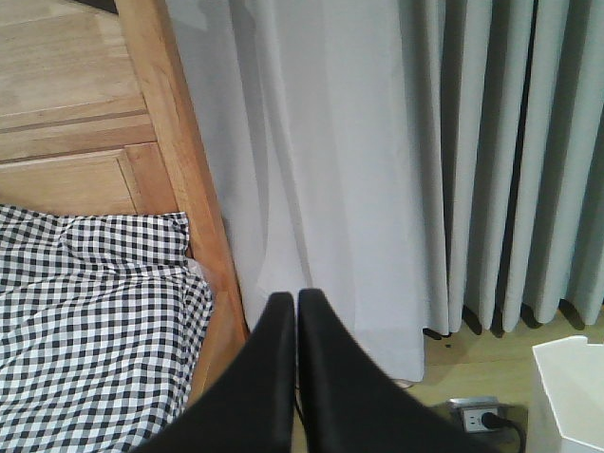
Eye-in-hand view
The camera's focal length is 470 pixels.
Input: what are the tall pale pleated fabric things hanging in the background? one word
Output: Curtains
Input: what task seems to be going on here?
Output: Not clear, nothing is being held or handled
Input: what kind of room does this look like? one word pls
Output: Bedroom
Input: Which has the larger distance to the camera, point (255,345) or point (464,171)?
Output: point (464,171)
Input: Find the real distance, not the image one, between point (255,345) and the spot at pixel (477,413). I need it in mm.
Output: 1181
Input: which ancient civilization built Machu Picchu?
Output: Machu Picchu was built by the Inca in the 15th century.
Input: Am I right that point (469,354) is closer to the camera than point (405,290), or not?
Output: No
